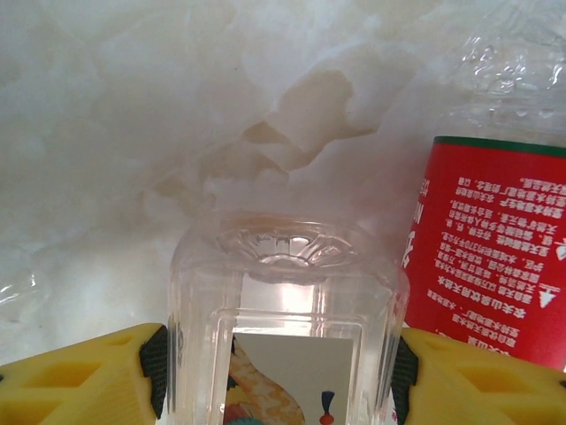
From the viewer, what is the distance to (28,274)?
125 millimetres

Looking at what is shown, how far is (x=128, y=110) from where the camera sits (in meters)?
0.114

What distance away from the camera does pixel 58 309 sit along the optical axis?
129 mm

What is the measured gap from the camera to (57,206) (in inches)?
4.71

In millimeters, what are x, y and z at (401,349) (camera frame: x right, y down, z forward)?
(31, 33, 85)

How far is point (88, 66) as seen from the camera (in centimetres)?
11.0

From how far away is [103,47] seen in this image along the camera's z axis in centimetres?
10.9

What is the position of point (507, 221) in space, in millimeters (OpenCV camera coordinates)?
(52, 1, 78)

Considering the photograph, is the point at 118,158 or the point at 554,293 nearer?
the point at 554,293

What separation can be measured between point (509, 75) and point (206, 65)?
105mm

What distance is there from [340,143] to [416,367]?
0.074 meters

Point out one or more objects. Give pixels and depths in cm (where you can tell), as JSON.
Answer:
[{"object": "clear bottle", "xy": [283, 301]}, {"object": "red-labelled bottle", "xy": [495, 257], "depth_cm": 7.9}]

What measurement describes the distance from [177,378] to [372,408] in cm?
4.7

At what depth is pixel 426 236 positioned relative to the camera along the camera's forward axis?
9.5 centimetres

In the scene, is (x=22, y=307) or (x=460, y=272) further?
(x=22, y=307)

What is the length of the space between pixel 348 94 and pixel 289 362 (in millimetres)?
88

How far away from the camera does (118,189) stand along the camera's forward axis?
0.120 metres
